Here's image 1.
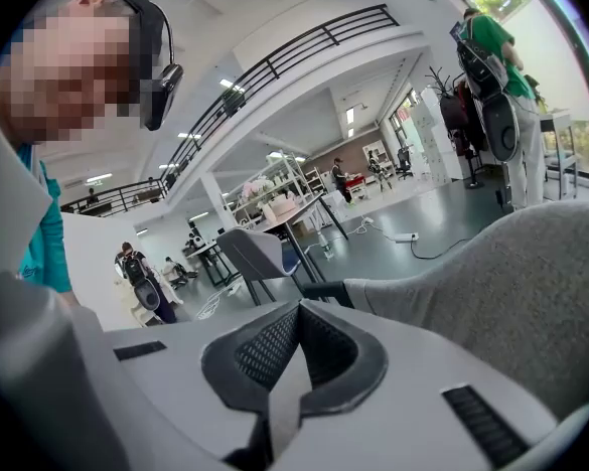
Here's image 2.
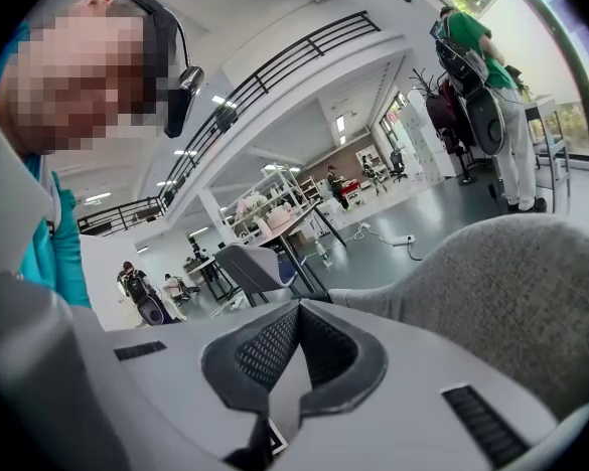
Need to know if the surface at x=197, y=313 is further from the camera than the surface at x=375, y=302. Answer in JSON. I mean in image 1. {"result": true}
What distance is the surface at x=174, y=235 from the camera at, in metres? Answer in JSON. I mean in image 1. {"result_m": 5.29}
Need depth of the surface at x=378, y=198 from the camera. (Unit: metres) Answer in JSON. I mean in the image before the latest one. {"result_m": 3.81}
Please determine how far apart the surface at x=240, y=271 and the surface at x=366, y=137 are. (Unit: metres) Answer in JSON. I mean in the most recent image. {"result_m": 6.63}
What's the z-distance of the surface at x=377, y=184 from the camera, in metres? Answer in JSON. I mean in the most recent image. {"result_m": 5.17}
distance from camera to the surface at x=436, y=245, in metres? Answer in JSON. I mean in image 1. {"result_m": 0.97}
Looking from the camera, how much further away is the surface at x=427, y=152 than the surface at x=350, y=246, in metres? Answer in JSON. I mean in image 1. {"result_m": 0.61}
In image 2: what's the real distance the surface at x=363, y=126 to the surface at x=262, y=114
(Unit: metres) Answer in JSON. {"result_m": 4.83}
